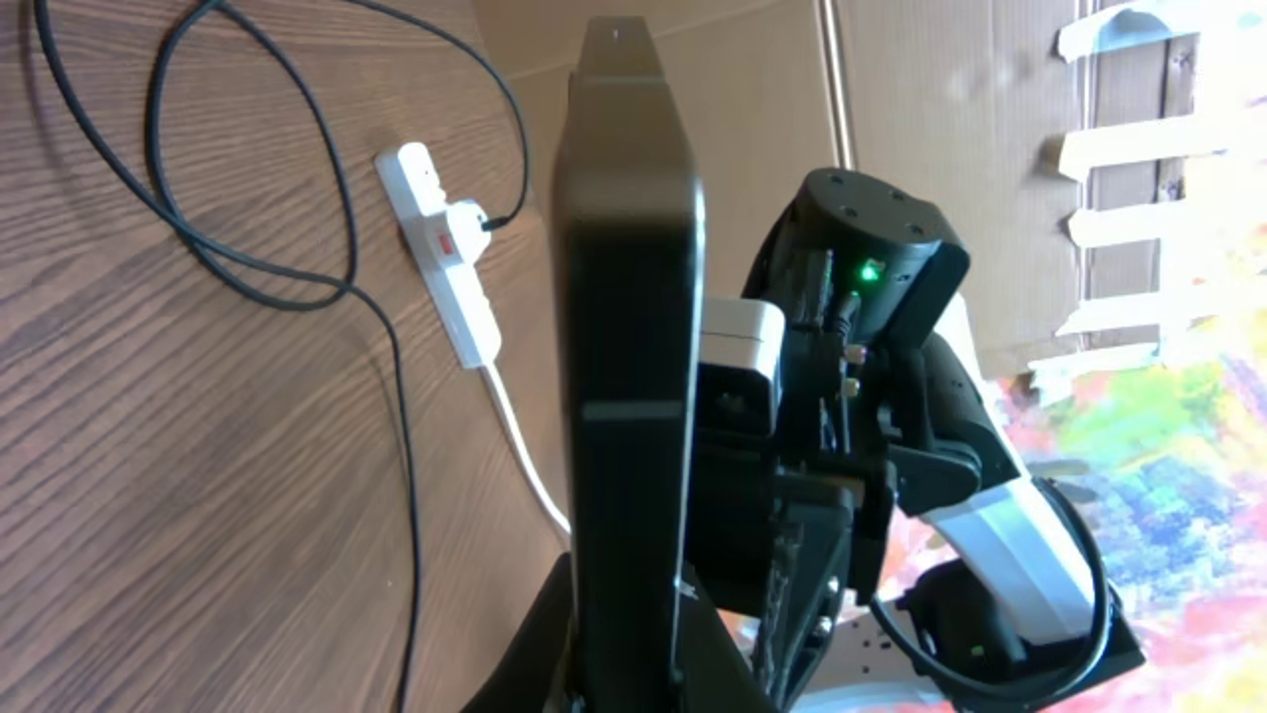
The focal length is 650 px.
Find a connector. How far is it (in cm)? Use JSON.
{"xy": [442, 224], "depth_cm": 53.5}
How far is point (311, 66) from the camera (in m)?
0.471
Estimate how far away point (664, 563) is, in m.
0.063
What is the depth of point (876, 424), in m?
0.273
